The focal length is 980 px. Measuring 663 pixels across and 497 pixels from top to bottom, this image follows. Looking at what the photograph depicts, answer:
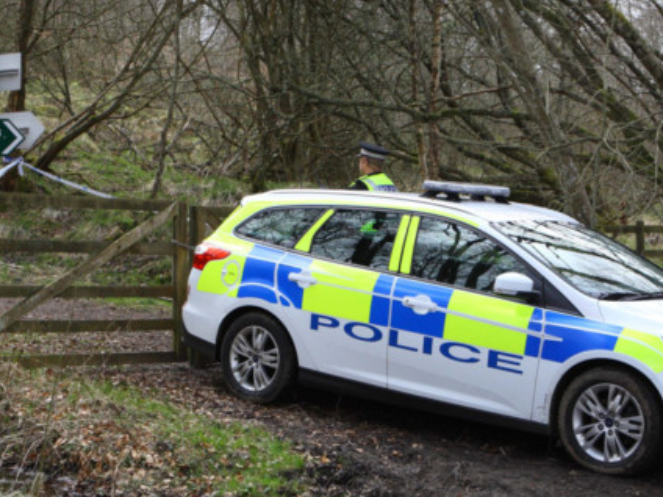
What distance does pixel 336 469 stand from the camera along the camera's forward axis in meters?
6.15

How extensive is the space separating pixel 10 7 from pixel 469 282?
9.72 m

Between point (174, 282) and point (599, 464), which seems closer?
point (599, 464)

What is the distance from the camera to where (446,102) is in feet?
39.8

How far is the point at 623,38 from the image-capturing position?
35.3 feet

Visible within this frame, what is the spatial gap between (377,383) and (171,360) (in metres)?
2.55

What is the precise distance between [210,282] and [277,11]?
792 cm

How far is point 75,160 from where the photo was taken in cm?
1732

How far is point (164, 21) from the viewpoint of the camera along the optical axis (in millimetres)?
13808

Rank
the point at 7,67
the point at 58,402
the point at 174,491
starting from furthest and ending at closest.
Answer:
the point at 58,402 > the point at 174,491 > the point at 7,67

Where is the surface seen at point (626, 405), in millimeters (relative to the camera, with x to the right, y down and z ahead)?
(1810, 965, 5938)

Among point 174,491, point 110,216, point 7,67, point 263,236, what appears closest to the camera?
point 7,67

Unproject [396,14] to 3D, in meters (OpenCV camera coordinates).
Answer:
(0.88, -3.17, 13.38)

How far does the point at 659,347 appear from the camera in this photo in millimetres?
5841

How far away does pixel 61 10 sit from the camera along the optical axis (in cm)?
1418

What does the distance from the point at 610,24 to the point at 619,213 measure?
7.65ft

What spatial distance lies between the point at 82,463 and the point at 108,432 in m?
0.44

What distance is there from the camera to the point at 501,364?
6.42 m

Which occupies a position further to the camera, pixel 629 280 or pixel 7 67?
pixel 629 280

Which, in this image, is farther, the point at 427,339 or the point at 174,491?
the point at 427,339

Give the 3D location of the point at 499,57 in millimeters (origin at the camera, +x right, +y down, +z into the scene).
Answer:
(1778, -2025, 10364)

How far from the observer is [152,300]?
12943 mm

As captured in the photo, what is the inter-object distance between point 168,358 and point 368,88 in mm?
5637
